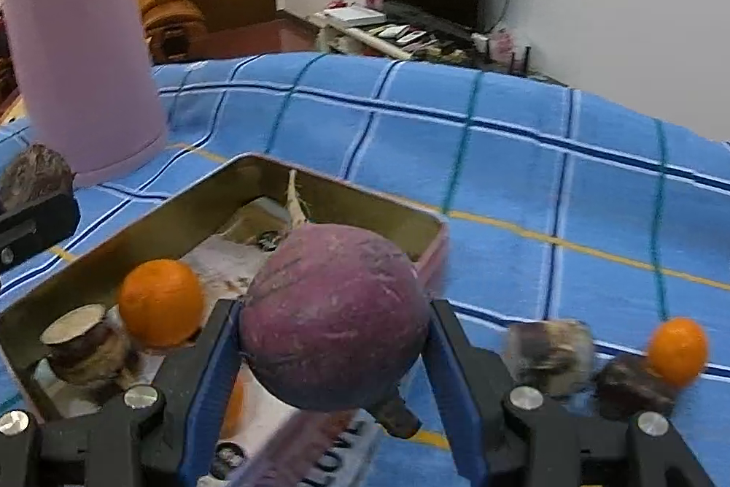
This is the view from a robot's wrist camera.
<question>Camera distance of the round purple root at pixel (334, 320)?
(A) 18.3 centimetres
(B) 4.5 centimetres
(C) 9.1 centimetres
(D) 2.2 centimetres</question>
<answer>C</answer>
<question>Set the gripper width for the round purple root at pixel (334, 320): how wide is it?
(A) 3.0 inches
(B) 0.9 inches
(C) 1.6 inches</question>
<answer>C</answer>
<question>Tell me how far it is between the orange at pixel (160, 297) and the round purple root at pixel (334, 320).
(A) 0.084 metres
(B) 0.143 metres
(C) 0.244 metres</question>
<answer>B</answer>
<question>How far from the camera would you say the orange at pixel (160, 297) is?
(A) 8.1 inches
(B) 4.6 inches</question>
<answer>A</answer>
